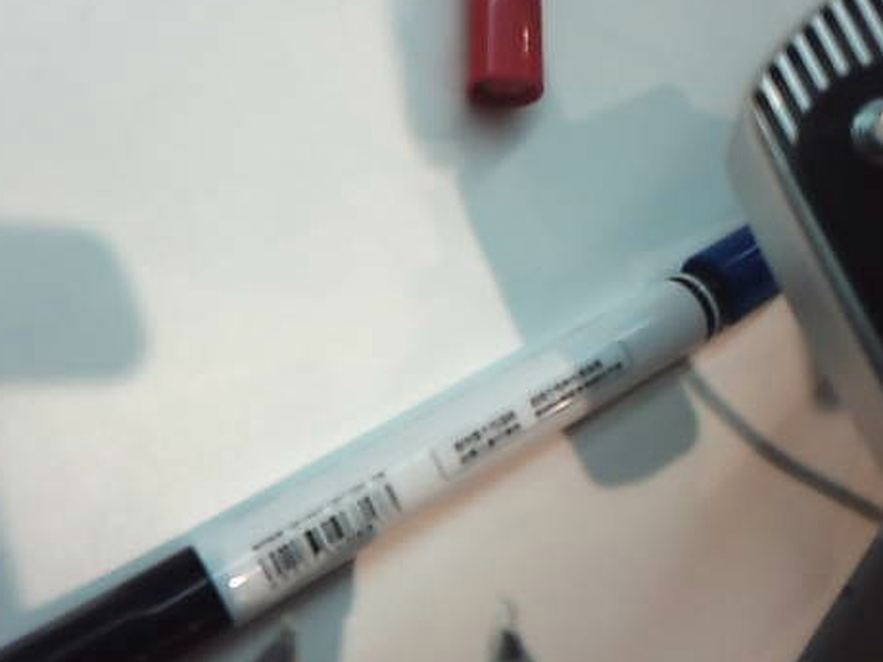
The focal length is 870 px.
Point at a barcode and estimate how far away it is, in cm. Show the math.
Position in the image: (346, 522)
Endpoints: (263, 572), (395, 495)
Apparent size = √((395 - 263)² + (572 - 495)²) = 153 px
Physical size ≈ 2.4 cm
Depth = focal length · physical size / apparent size = 870 · 2.4 / 153 = 13.6 cm
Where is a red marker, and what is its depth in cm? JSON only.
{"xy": [496, 4], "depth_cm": 16.6}
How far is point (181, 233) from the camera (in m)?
0.148
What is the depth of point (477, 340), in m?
0.169
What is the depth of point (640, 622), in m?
0.177
